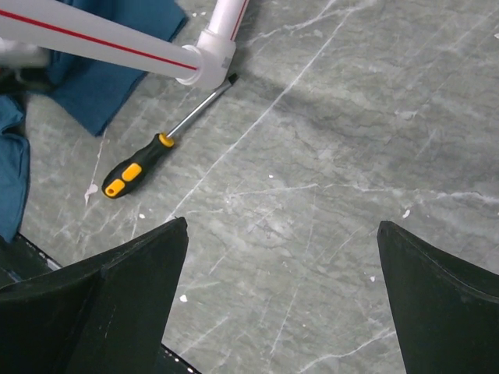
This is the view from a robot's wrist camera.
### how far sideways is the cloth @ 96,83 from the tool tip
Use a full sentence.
The lateral offset of the cloth @ 96,83 from the gripper fingertips is 8.8 inches to the left.

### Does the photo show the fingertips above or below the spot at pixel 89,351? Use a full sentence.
The fingertips appear above the spot at pixel 89,351 in the photo.

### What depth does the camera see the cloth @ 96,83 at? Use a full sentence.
Seen from the camera, the cloth @ 96,83 lies at a depth of 15.2 inches.

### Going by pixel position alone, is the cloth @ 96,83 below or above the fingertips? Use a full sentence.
The cloth @ 96,83 appears above the fingertips in the shot.

